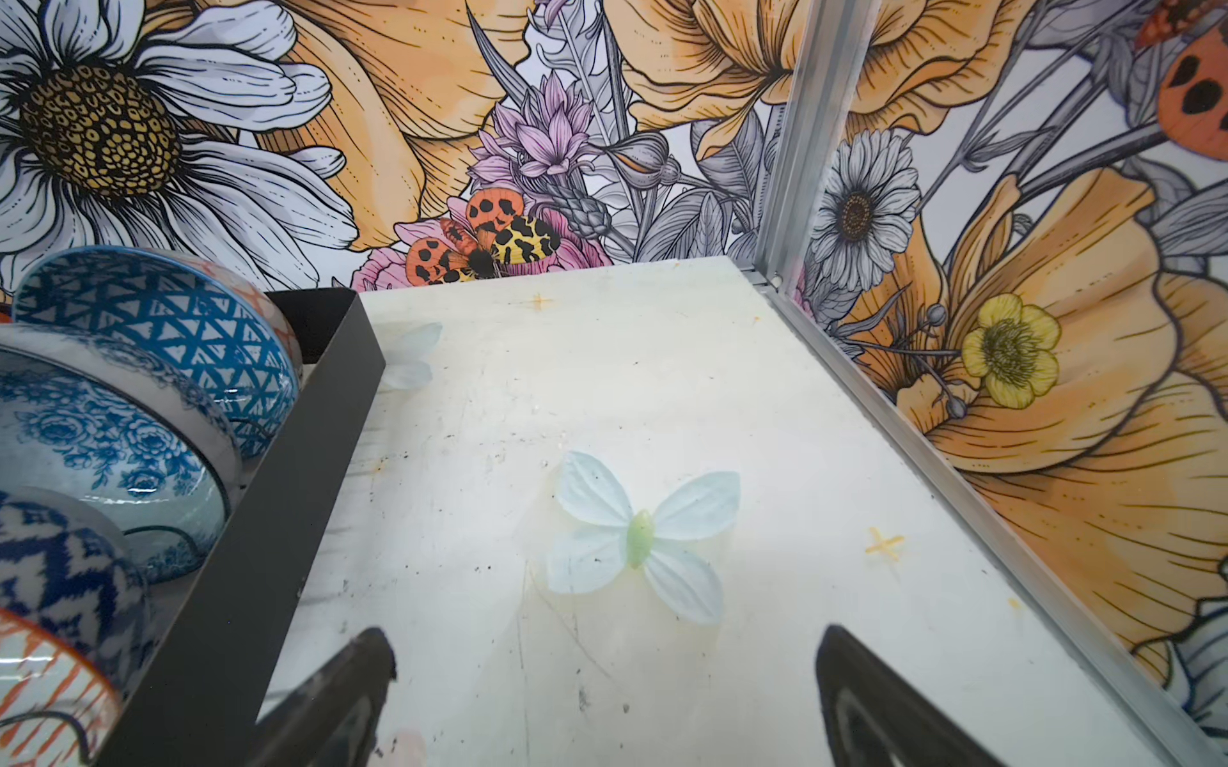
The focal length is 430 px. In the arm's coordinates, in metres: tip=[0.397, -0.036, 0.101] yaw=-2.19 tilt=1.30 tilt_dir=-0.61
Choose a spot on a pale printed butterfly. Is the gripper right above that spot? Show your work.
Pale printed butterfly: pixel (638, 537)
Spot straight below the gripper: (603, 758)
Error right in the image ≈ 0.019 m
Error up in the image ≈ 0.085 m
Image right, in the arm's axes = (cos(yaw), sin(yaw)) = (cos(-2.19), sin(-2.19)) = (-0.580, -0.814)
Image up, in the arm's axes = (-sin(yaw), cos(yaw)) = (0.814, -0.580)
Move = error right × image right + error up × image up = 0.019 × (-0.580, -0.814) + 0.085 × (0.814, -0.580) = (0.058, -0.065) m
New position = tip + move = (0.397, -0.036) + (0.058, -0.065) = (0.455, -0.101) m
Distance to move = √(0.058² + (-0.065)²) = 0.087 m
Lined up (within 0.02 m)? 0.087 ≥ 0.02, so no
